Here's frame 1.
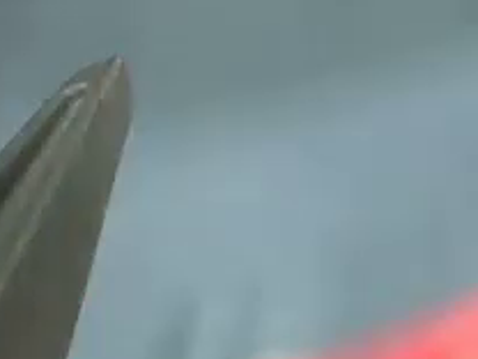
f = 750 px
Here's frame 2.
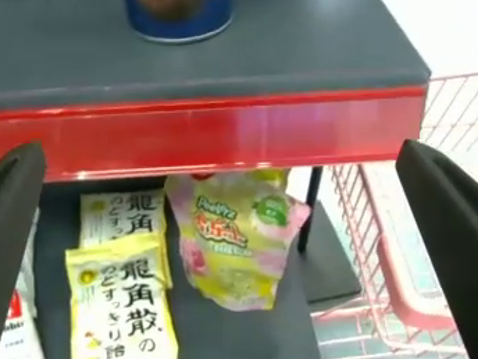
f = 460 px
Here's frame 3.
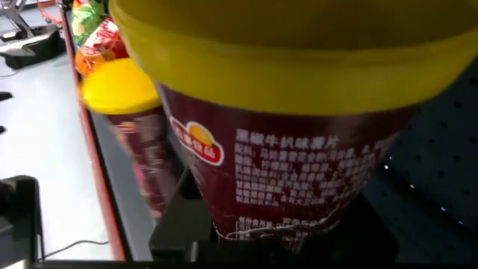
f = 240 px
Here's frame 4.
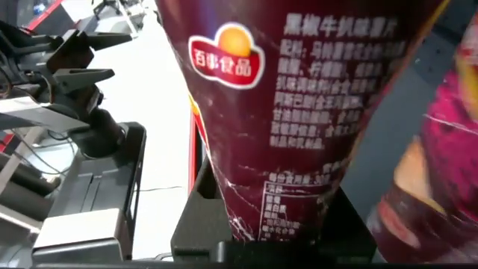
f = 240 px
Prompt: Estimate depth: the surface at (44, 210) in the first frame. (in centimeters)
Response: 10 centimetres

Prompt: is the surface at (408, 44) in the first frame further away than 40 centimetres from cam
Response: no

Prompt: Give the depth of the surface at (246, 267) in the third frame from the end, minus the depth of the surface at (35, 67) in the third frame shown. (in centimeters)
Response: -190 centimetres

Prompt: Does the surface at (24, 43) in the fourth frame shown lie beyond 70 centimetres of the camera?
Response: no

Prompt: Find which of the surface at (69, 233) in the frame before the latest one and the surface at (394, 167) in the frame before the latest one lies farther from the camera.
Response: the surface at (69, 233) in the frame before the latest one

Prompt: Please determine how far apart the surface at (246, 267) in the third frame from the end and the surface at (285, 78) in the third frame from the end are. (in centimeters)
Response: 37 centimetres

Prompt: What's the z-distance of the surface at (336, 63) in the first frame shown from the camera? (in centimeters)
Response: 32 centimetres

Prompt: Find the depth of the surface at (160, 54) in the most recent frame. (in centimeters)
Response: 243 centimetres

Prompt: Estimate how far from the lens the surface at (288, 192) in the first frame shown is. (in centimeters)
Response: 28 centimetres

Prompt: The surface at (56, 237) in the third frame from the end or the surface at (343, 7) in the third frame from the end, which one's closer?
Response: the surface at (343, 7) in the third frame from the end

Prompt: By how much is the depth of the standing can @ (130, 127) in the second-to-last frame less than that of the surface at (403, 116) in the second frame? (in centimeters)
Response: 6 centimetres

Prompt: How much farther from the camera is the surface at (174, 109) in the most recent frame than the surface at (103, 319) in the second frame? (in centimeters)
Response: 124 centimetres

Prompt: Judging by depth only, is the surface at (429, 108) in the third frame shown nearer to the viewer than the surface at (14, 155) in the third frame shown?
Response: yes

